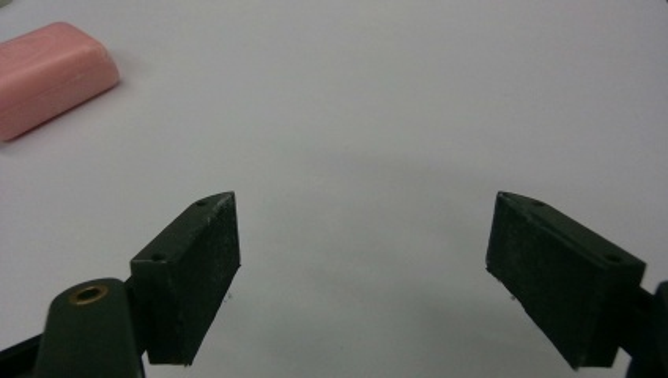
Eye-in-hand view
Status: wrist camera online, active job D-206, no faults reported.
Operator: Distance from the soap located at (x=48, y=74) to the spot at (x=500, y=52) (centimetres)?
Robot: 26.3 cm
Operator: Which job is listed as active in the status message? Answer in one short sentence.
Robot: The active job is D-206.
Operator: Need depth of the spot at (x=52, y=122) from the camera. Report lengths in centimetres.
Robot: 19.3 cm
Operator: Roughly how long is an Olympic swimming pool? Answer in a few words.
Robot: 50 metres
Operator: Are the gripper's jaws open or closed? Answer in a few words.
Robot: They are open.
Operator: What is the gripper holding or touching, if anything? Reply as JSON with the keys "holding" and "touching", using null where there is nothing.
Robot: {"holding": null, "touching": null}
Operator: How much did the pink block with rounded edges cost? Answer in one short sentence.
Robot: I can't tell its price from the photo.
Operator: In this picture, how far from the camera is the spot at (x=421, y=303) (centimetres)?
Robot: 12.0 cm
Operator: camera to the soap located at (x=48, y=74) distance pls
Report lengths in centimetres.
Robot: 18.2 cm
